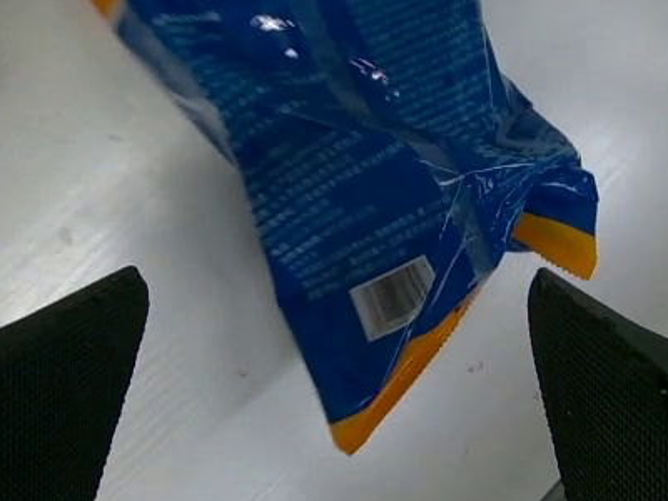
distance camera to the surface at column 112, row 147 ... 11.6 in
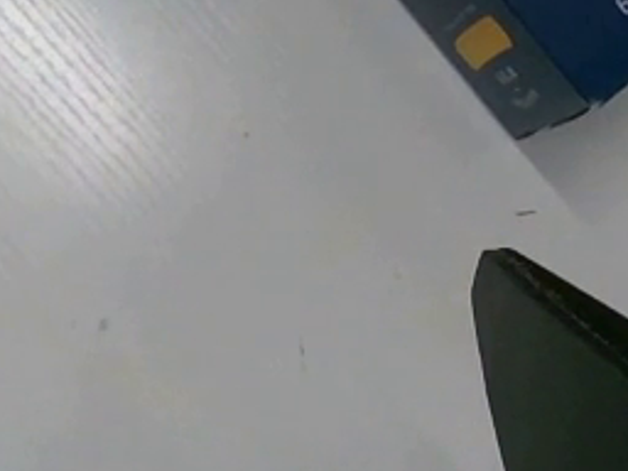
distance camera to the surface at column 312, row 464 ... 13.8 in
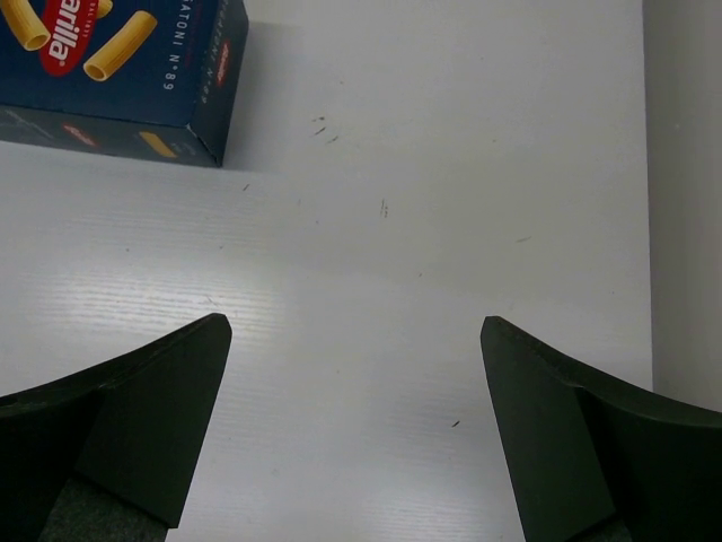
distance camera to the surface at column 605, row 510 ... 2.8 in
